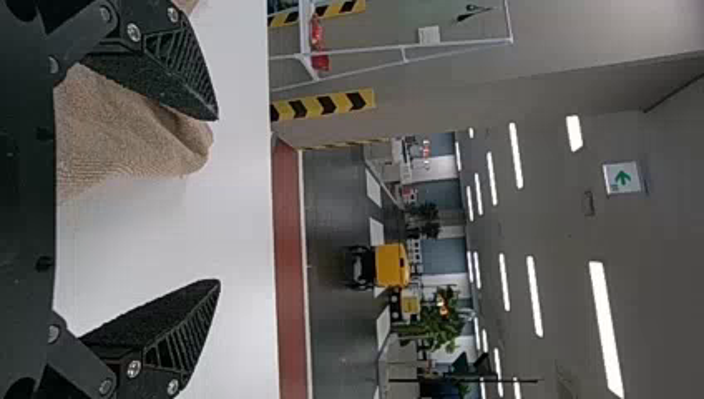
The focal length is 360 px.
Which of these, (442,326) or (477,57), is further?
(442,326)

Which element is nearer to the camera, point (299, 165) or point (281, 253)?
point (281, 253)

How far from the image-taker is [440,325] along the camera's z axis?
333.79 inches

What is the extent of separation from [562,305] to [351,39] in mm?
4343

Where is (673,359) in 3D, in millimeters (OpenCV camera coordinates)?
(2245, 1151, 2547)

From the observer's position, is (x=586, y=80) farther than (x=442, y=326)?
No

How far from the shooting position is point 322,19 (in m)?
2.337

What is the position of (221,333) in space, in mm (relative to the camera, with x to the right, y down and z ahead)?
(-157, 156, 413)

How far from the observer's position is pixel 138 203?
316mm

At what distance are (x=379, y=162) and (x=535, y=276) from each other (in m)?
3.798

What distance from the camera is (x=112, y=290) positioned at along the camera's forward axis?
11.04 inches

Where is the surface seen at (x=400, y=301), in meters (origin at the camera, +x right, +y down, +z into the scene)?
(1.020, 2.433, 8.455)

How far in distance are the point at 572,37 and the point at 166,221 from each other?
2326mm

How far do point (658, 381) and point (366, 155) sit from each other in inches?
204.66

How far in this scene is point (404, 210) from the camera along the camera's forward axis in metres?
12.174

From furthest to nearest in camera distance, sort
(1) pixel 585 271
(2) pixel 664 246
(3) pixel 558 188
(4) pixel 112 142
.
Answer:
(3) pixel 558 188
(1) pixel 585 271
(2) pixel 664 246
(4) pixel 112 142

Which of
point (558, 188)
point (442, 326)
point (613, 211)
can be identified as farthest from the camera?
point (442, 326)

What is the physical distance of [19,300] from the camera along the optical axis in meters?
0.103

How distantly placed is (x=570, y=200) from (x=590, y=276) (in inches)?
34.44

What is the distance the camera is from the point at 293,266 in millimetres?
2788

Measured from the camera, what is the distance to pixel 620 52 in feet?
6.307

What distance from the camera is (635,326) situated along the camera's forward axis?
9.813 feet

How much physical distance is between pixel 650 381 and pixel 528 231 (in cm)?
322.8
